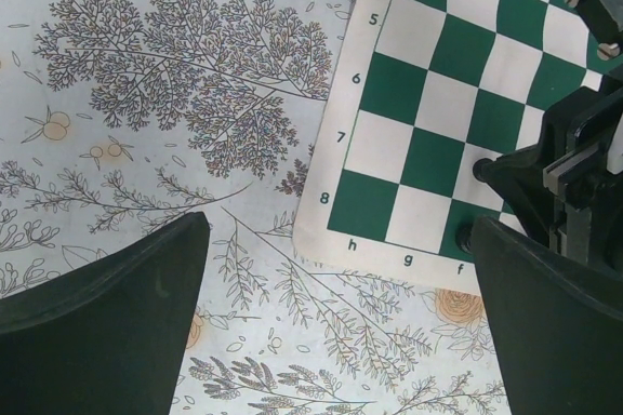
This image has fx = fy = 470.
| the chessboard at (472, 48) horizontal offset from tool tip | 8.2 cm to the right |
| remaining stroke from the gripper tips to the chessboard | 17.1 cm |
